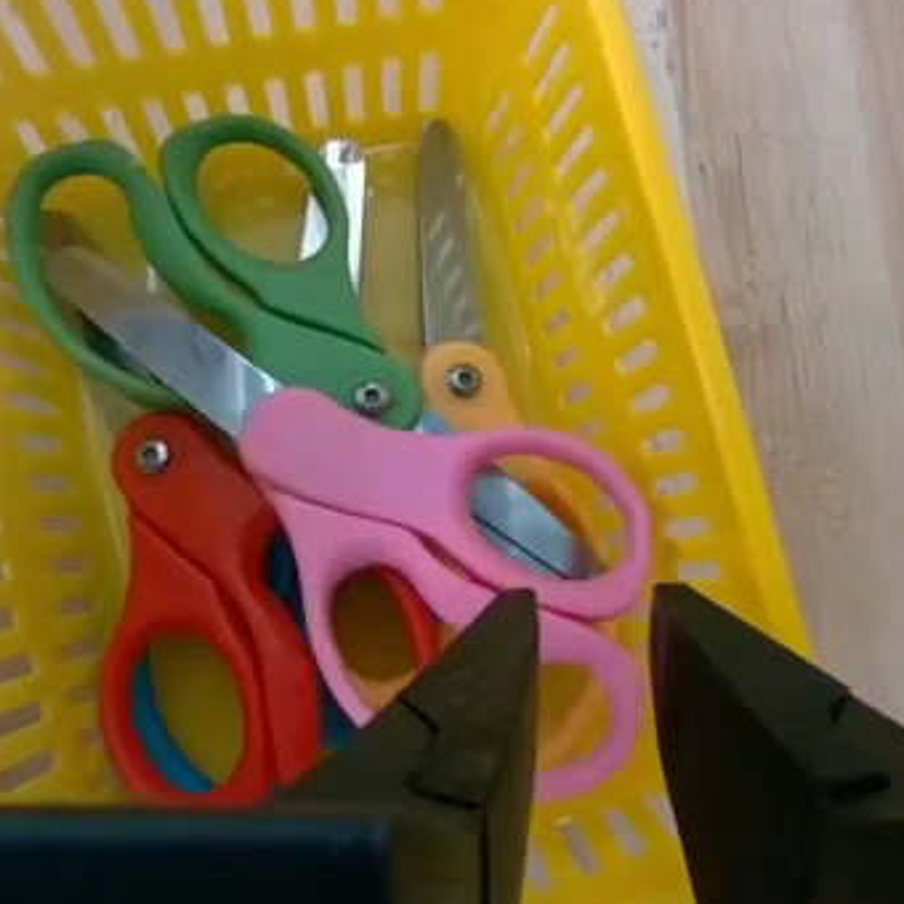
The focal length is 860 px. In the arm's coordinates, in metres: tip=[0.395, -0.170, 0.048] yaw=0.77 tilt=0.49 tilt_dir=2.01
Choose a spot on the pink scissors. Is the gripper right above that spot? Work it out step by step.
Pink scissors: at (429, 503)
Going straight down, the gripper lands at: (563, 613)
Offset right in the image ≈ -0.019 m
Offset up in the image ≈ 0.016 m
Image right, in the arm's axes = (cos(yaw), sin(yaw)) = (cos(0.77), sin(0.77)) = (0.718, 0.696)
Image up, in the arm's axes = (-sin(yaw), cos(yaw)) = (-0.696, 0.718)
Move = offset right × image right + offset up × image up = -0.019 × (0.718, 0.696) + 0.016 × (-0.696, 0.718) = (-0.025, -0.002) m
Target = tip + move = (0.395, -0.170) + (-0.025, -0.002) = (0.370, -0.172) m
Length of the move = √((-0.025)² + (-0.002)²) = 0.025 m
Lined up (within 0.02 m)? 0.025 ≥ 0.02, so no
